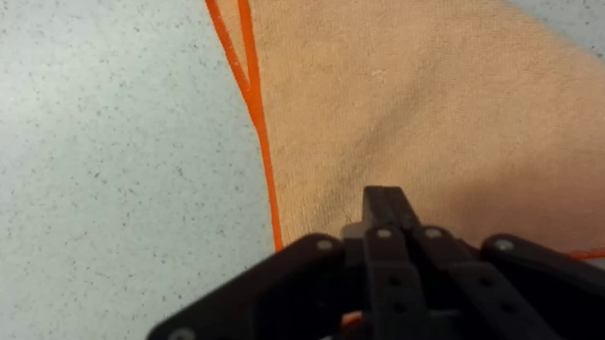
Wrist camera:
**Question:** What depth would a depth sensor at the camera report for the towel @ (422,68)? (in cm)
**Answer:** 19.9 cm

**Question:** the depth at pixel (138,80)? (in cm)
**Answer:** 23.8 cm

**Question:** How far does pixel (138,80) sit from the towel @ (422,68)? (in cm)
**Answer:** 15.2 cm

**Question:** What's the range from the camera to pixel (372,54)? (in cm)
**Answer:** 22.3 cm

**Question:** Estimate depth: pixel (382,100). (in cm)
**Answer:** 22.5 cm

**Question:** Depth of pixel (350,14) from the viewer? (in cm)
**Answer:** 22.2 cm

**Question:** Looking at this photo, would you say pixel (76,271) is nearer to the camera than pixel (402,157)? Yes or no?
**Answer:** no

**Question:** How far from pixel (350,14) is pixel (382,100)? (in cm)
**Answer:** 4.8 cm

